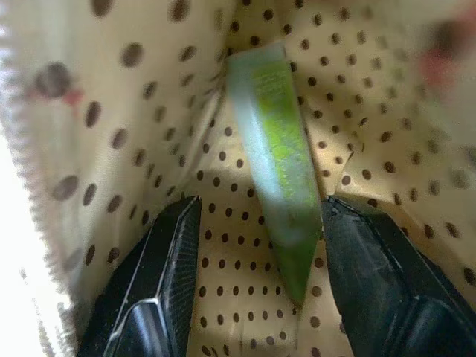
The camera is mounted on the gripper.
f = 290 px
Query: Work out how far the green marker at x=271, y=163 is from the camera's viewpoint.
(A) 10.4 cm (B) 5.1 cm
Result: (A)
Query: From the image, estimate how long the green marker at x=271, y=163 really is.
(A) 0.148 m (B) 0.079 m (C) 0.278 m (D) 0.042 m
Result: (B)
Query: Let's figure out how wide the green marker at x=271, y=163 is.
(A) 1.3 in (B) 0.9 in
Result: (B)
